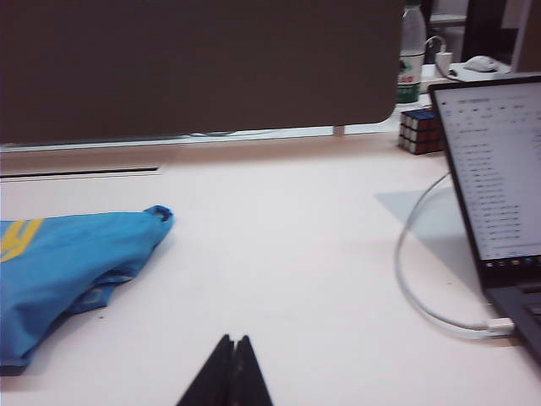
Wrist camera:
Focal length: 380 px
**Question:** I need to know which of the surface at (470, 323) and the surface at (165, 150) is farther from the camera. Answer in a sentence.
**Answer:** The surface at (165, 150) is the more distant one.

**Question:** does the surface at (362, 194) sit closer to the lens than the surface at (274, 59) does
Yes or no?
**Answer:** yes

**Question:** What is the depth value of the surface at (115, 240)? Tell me briefly.
**Answer:** Somewhere near 38.6 centimetres.

**Question:** Please report the distance between the lens and the surface at (2, 53). Tell me briefly.
**Answer:** Looks like 66.8 centimetres.

**Question:** Estimate how far from the lens the surface at (352, 108) is. Answer in a sentence.
**Answer:** I'd estimate 71.0 centimetres.

